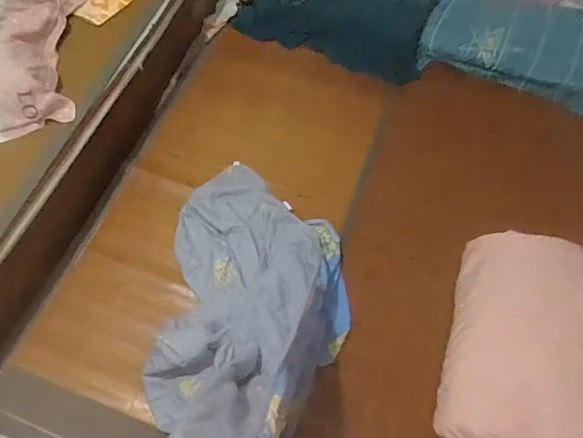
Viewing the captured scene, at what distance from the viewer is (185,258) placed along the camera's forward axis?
1.329m

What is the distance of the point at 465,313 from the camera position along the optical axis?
1.258 metres

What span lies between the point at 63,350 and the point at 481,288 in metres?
1.039

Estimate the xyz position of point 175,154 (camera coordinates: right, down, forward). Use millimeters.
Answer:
(-409, -226, 1622)

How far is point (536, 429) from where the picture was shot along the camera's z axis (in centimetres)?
112.6

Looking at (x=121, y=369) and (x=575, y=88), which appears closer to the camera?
(x=121, y=369)

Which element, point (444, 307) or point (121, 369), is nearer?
point (121, 369)

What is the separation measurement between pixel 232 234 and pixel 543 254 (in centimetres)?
79.7

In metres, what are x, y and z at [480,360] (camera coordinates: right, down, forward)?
(0.450, 0.339, 1.204)

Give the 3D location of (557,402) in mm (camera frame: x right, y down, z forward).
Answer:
(579, 400, 1117)

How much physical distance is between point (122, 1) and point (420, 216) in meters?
1.155

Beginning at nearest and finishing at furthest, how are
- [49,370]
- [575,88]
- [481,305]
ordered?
[49,370] → [481,305] → [575,88]

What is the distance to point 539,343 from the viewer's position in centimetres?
115.8

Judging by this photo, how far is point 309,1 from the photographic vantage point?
183.2 cm

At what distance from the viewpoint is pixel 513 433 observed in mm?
1145

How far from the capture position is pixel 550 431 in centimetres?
111.5

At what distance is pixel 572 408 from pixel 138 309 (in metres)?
1.054

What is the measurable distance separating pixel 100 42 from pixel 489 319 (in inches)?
51.79

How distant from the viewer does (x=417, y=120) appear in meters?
1.535

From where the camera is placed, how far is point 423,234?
59.03 inches

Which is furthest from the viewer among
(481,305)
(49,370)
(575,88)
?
(575,88)

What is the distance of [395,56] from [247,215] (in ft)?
2.841
